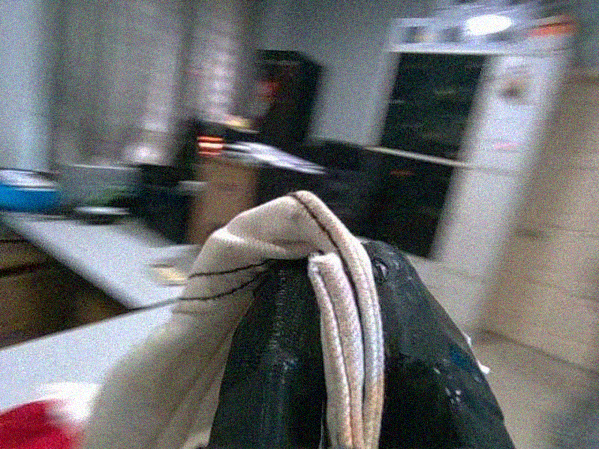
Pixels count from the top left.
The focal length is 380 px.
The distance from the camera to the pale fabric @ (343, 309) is 0.062 m.
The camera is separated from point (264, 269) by 0.081 m.
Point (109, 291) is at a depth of 0.884 m.
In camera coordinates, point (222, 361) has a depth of 0.097 m.
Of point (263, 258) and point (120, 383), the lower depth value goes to point (263, 258).
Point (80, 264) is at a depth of 0.945 m.
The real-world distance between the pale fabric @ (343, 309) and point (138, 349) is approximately 0.065 m.
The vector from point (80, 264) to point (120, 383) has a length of 0.983 m.
